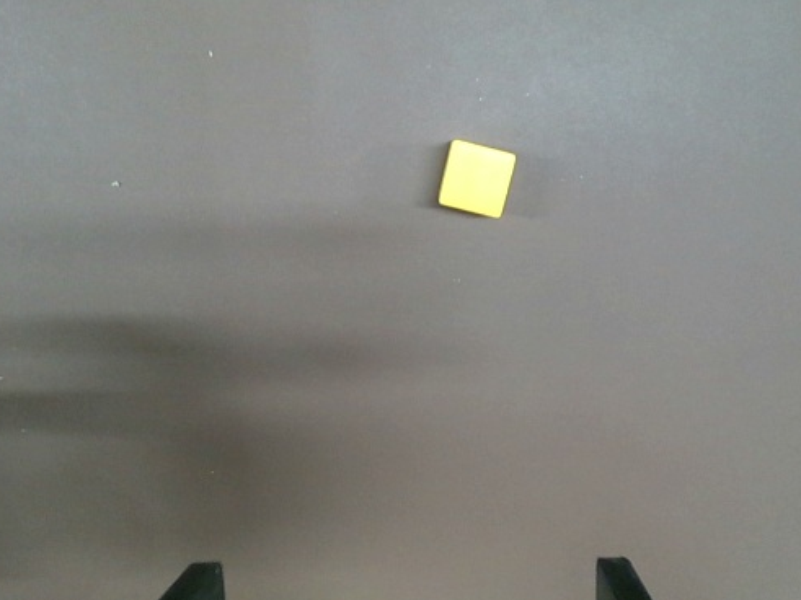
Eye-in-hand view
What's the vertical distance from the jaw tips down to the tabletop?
The tips are 0.409 m up.
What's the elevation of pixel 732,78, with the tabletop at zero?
Its height is 0.000 m.
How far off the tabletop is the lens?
The camera is at 0.548 m.
